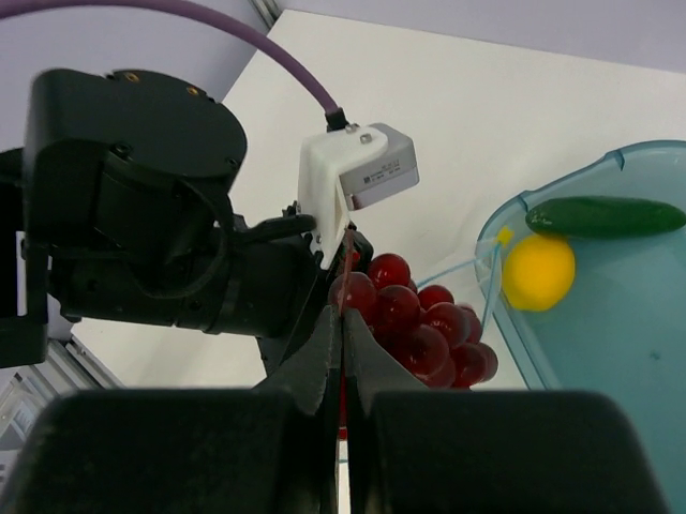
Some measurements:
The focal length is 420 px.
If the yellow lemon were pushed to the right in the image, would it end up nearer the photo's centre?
no

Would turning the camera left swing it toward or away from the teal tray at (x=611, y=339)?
away from

